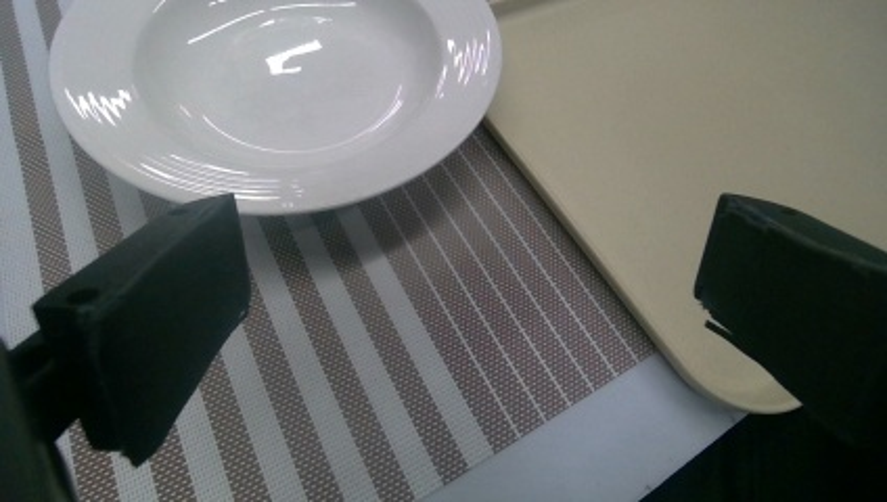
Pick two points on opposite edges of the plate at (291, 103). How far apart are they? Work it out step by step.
True size: about 18.4 cm
Opposite edges: (57, 107), (486, 107)
Size in the image = 486 - 57 = 429 px
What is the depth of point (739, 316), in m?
0.079
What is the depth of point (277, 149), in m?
0.226
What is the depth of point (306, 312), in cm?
19.3
